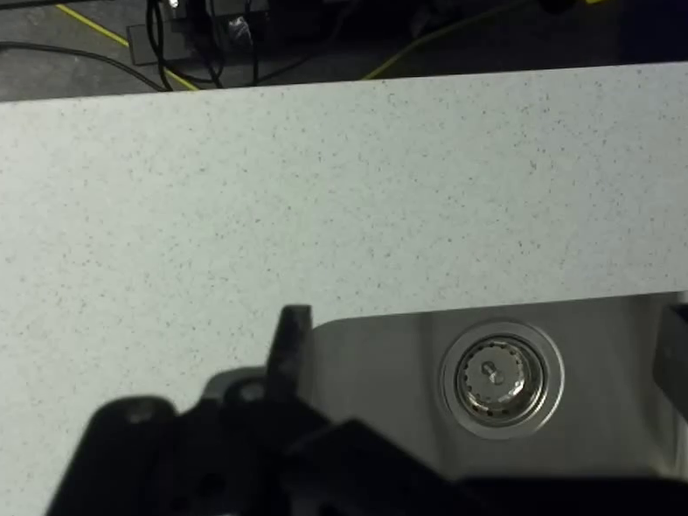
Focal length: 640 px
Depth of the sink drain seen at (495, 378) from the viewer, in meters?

0.609 meters.

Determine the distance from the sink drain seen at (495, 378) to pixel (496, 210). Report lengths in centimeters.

23.6 centimeters.

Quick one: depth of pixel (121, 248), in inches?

16.6 inches.

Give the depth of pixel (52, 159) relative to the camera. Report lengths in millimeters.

413 millimeters.

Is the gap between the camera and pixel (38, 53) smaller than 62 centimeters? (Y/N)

N.

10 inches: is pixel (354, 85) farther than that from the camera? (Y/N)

Y.

